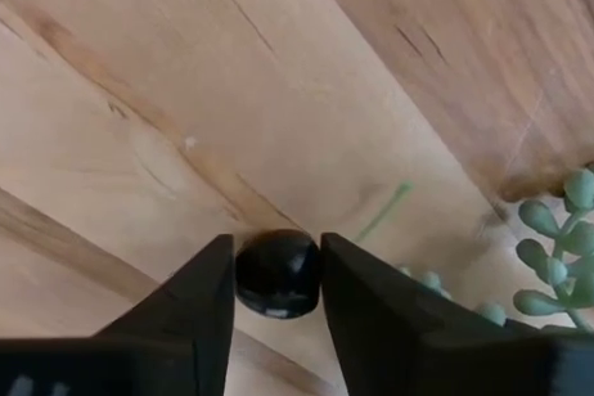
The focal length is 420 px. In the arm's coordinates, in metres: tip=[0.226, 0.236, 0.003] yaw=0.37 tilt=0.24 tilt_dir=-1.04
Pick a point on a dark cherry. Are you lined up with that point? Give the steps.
Dark cherry: at (279, 264)
Where the gripper would land: (282, 248)
Gap right in the image ~ -0.001 m
Gap up in the image ~ -0.003 m
Image right, in the arm's axes = (cos(yaw), sin(yaw)) = (cos(0.37), sin(0.37)) = (0.932, 0.362)
Image up, in the arm's axes = (-sin(yaw), cos(yaw)) = (-0.362, 0.932)
Move = gap right * image right + gap up * image up = -0.001 * (0.932, 0.362) + (-0.003) * (-0.362, 0.932) = (0.000, -0.003) m
Goal = tip + move = (0.226, 0.236) + (0.000, -0.003) = (0.226, 0.233) m
Distance to move = sqrt(0.000**2 + (-0.003)**2) = 0.003 m
Lined up (within 0.02 m)? 0.003 < 0.02, so yes
